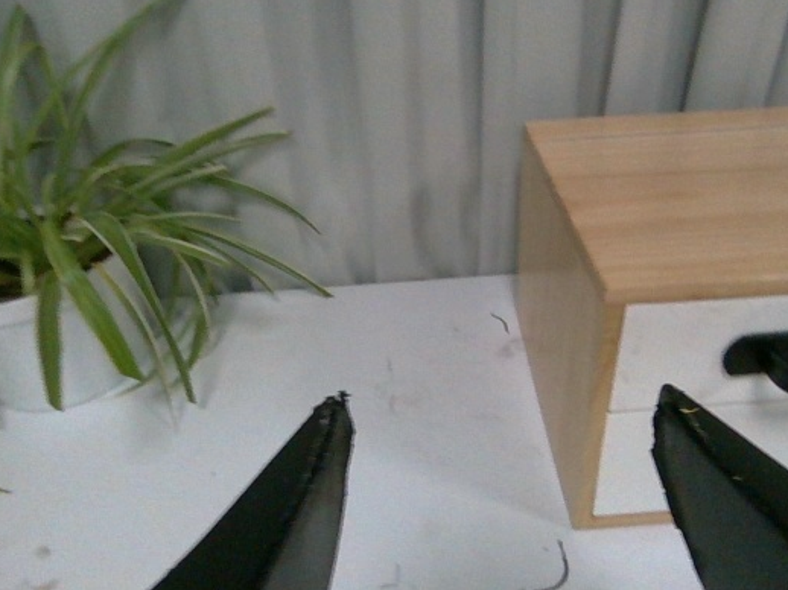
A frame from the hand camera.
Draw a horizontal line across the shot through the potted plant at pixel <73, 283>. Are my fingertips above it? no
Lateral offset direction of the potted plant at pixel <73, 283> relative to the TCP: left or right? left
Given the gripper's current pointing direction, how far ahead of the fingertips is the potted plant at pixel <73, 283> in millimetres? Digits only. 306
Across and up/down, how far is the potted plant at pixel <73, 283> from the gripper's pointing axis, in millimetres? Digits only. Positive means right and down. -275, 171
